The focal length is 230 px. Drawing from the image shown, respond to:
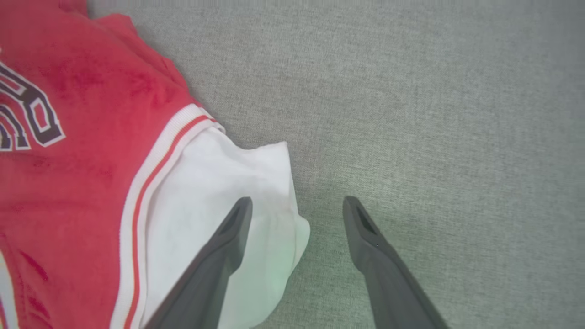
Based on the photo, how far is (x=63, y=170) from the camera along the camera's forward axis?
120mm

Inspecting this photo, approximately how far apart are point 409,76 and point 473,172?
0.247 ft

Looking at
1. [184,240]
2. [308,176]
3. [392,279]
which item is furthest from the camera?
[308,176]

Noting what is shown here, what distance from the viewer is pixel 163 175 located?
0.377ft

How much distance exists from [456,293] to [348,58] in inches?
6.38

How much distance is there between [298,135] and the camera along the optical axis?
0.473ft

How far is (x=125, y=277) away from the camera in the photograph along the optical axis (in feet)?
0.364

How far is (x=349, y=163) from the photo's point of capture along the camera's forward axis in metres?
0.140

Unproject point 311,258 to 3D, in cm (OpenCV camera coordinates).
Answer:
(1.2, 5.5, 13.4)

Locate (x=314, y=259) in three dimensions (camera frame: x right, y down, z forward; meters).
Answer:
(0.013, 0.055, 0.134)

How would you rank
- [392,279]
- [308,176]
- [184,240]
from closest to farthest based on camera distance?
[392,279], [184,240], [308,176]

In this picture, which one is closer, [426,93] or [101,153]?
[101,153]

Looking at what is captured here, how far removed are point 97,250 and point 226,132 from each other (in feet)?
0.307

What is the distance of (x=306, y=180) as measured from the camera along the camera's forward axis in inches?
5.47

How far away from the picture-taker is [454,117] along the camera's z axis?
14.7cm

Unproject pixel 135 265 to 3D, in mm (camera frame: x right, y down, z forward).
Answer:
(-78, 50, 111)

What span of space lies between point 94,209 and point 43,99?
73 mm

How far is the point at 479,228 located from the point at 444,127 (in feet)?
0.214

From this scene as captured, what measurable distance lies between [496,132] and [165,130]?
20.3 centimetres

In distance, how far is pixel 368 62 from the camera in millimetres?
157

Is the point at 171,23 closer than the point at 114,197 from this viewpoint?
No

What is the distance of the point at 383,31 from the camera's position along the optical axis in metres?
0.165
